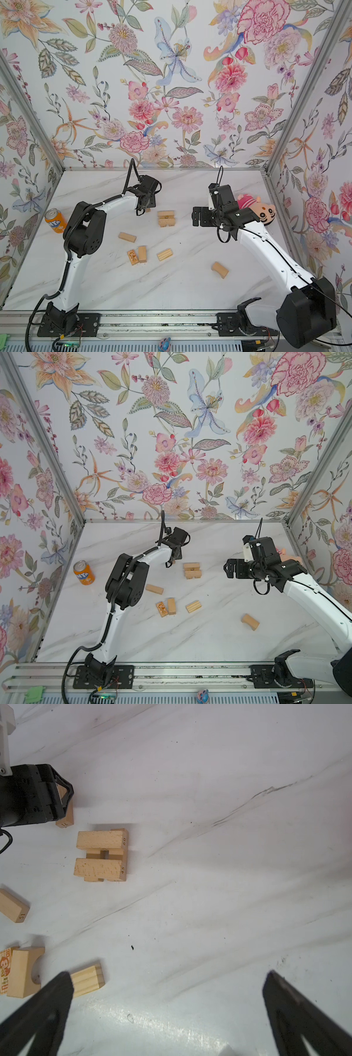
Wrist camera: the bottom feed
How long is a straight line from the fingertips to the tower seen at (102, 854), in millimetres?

Roughly 246 millimetres

